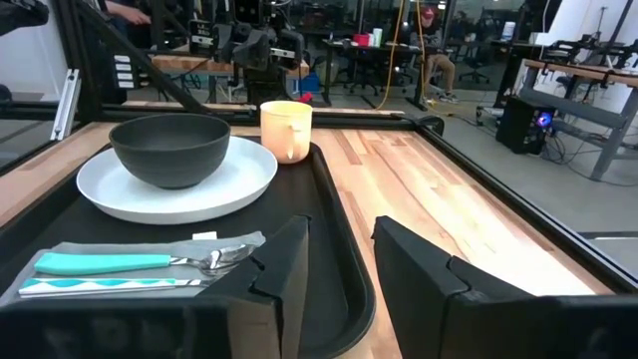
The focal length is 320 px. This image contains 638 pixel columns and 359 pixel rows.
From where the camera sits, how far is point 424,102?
14.192 feet

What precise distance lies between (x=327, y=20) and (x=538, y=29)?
2.208m

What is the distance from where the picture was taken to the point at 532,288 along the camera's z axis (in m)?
0.323

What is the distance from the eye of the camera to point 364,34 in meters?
3.610

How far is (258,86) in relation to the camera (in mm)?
669

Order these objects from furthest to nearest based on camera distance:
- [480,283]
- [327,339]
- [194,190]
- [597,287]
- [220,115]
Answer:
[220,115]
[194,190]
[597,287]
[327,339]
[480,283]

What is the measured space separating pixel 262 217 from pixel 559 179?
2.981 meters

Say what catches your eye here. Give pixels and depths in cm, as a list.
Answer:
- grey napkin (122, 248): 31.6 cm

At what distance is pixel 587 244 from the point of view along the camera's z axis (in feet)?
1.228

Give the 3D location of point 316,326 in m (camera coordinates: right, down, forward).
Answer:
(-0.001, 0.121, 0.269)

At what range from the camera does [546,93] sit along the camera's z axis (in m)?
2.987

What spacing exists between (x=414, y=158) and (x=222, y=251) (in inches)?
16.43

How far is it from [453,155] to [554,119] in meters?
3.074

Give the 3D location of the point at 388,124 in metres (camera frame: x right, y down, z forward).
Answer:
(0.166, -0.132, 0.765)

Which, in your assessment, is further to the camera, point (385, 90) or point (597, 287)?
point (385, 90)

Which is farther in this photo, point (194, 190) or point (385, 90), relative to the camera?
point (385, 90)

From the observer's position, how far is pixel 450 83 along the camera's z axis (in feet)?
13.899

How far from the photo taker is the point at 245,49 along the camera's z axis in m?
0.472
